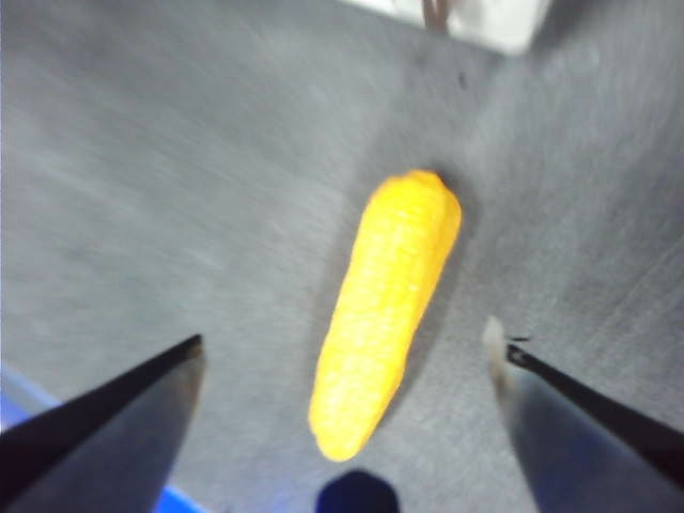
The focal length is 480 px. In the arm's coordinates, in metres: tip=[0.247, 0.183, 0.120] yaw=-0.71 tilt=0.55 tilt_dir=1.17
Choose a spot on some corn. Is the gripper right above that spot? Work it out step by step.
Corn: pixel (407, 234)
Where the gripper would land: (380, 340)
Gap right in the image ≈ 0.013 m
Gap up in the image ≈ 0.045 m
Image right, in the arm's axes = (cos(yaw), sin(yaw)) = (cos(-0.71), sin(-0.71)) = (0.758, -0.652)
Image up, in the arm's axes = (-sin(yaw), cos(yaw)) = (0.652, 0.758)
Move = gap right × image right + gap up × image up = 0.013 × (0.758, -0.652) + 0.045 × (0.652, 0.758) = (0.039, 0.026) m
New position = tip + move = (0.247, 0.183) + (0.039, 0.026) = (0.286, 0.209) m
Length of the move = √(0.039² + 0.026²) = 0.047 m
Lined up (within 0.02 m)? 0.047 ≥ 0.02, so no
